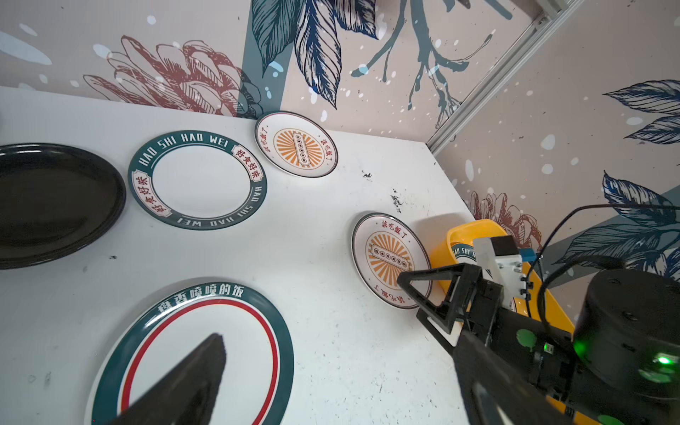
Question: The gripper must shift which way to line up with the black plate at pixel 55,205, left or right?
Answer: left

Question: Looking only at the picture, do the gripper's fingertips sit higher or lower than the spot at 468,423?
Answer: Higher.

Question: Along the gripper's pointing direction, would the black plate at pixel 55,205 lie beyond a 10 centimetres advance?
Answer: Yes.

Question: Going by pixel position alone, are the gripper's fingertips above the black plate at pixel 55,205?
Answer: No.

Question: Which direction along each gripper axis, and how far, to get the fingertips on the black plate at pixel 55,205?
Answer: Left by 31.3 centimetres, down by 3.0 centimetres, forward by 18.1 centimetres.

